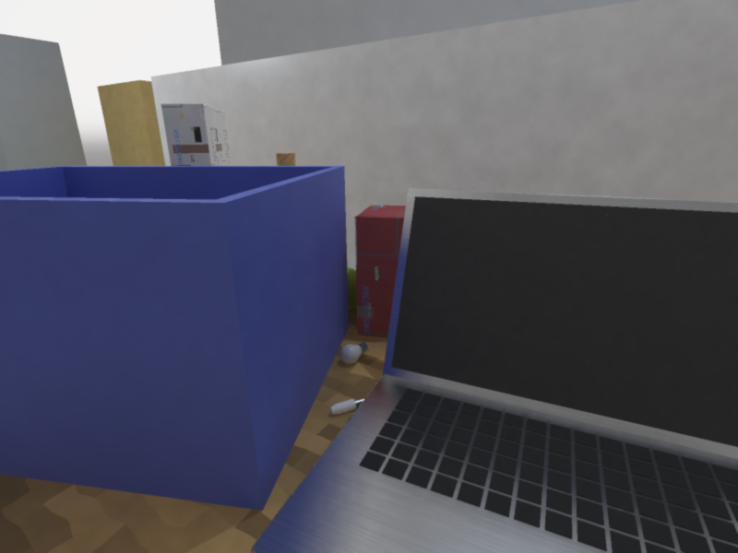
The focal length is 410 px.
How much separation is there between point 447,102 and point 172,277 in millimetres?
723

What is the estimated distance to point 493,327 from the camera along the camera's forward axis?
0.393m

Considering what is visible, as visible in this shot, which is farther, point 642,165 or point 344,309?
point 642,165

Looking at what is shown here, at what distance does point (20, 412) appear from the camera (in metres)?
0.298

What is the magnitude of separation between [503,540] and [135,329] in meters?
0.268

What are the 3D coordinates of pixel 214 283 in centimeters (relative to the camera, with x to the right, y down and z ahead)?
(-9.0, 0.4, 23.7)

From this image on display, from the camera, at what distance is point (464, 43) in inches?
30.07

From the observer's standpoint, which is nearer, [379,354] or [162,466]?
[162,466]

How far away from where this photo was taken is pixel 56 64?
2186 millimetres

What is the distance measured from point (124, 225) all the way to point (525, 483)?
318 millimetres

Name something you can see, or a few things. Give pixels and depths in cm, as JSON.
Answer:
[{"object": "laptop", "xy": [542, 386], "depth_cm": 37.3}, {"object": "box", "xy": [376, 265], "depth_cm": 51.0}, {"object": "plug", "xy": [345, 405], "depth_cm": 39.0}, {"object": "bulb", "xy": [353, 352], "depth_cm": 46.9}]

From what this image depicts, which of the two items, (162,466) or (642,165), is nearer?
(162,466)

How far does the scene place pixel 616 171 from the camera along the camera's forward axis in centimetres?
69.0

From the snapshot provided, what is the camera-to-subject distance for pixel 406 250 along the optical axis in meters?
0.433

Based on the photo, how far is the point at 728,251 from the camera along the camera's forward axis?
1.067 ft

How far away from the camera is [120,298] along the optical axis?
0.251 meters

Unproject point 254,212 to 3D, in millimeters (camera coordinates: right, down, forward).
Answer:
(-73, -41, 256)

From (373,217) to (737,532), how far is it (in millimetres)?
403
